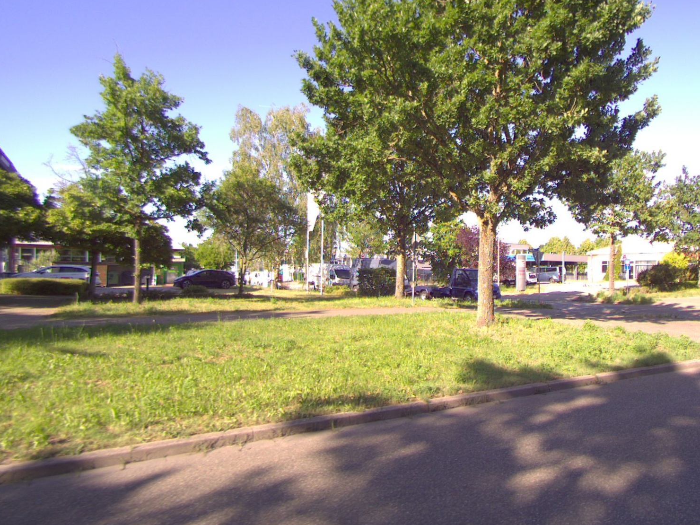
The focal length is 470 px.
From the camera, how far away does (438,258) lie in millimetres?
50732

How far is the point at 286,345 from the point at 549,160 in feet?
21.7

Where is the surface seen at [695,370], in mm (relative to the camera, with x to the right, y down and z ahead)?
(5603, 1683, 7040)

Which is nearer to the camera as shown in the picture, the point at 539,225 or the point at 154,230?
the point at 539,225

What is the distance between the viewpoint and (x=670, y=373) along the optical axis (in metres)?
6.81

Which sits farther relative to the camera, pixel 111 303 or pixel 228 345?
pixel 111 303

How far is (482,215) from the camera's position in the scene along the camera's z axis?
468 inches

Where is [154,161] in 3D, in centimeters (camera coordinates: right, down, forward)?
(-617, -308, 1553)

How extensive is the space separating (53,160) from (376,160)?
1041 centimetres

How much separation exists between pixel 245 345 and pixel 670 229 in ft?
119

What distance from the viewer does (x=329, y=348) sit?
874 centimetres

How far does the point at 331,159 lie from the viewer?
1284cm

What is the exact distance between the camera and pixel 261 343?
915cm

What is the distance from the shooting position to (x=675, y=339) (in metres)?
8.76

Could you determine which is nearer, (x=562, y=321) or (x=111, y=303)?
(x=562, y=321)

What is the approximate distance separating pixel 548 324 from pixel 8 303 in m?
16.5

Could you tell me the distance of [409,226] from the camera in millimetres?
21147

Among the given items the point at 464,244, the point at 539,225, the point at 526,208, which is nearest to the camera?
the point at 526,208

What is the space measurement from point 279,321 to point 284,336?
3156 mm

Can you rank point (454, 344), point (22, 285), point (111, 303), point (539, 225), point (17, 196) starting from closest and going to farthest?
point (454, 344) → point (539, 225) → point (111, 303) → point (17, 196) → point (22, 285)

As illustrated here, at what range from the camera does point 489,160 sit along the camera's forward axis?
10.8 metres

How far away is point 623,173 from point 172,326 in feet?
86.2

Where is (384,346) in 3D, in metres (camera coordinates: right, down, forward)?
(0.66, 1.53, 8.75)
